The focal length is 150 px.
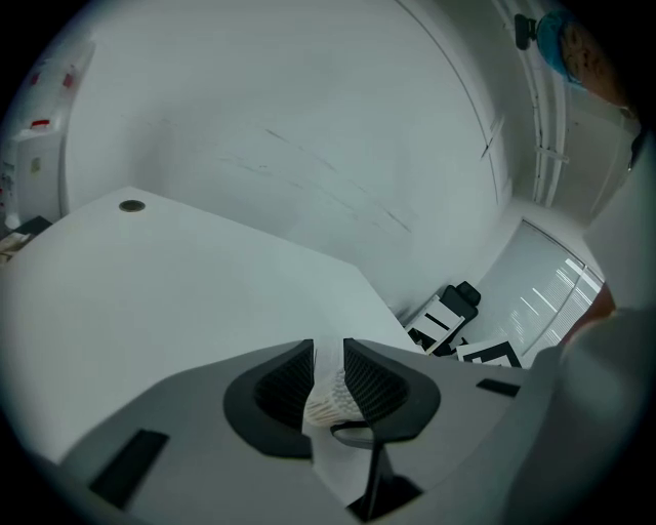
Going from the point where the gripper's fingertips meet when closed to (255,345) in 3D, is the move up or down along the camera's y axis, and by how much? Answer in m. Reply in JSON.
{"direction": "down", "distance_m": 0.059}

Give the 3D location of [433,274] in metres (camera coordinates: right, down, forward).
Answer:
(1.115, 0.110, 1.453)

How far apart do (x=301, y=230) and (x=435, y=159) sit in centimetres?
92.2

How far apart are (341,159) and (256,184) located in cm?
38.5

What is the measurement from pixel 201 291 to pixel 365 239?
84.5cm

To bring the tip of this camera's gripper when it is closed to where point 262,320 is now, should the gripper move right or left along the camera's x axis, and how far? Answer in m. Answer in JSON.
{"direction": "left", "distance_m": 0.112}

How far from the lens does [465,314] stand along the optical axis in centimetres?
146.3

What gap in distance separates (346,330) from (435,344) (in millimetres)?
1021

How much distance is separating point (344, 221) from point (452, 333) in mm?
1910

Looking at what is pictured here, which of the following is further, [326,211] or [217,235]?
[326,211]

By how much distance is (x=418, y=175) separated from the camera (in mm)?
770

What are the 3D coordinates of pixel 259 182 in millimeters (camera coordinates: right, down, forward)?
(-279, -338, 564)

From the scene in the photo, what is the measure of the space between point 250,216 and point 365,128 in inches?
25.75

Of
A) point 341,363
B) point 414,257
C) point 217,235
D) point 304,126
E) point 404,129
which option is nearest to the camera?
point 341,363

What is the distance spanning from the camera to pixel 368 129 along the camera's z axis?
562 millimetres

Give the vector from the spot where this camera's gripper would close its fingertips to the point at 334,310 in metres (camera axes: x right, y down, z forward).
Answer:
(0.008, 0.056, 0.245)

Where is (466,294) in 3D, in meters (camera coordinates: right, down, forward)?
(1.744, 0.388, 1.536)

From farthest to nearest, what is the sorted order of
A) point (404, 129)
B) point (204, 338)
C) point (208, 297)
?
point (404, 129)
point (208, 297)
point (204, 338)

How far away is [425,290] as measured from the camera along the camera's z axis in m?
1.599

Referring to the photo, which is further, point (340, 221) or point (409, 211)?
point (409, 211)

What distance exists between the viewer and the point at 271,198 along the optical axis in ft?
2.028

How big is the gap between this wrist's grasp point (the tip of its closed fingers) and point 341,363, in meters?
0.175

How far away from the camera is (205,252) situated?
0.870ft

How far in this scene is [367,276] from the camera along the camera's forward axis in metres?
1.101

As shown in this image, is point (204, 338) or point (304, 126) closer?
point (204, 338)

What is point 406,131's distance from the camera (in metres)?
0.600

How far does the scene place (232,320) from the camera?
19.8 cm
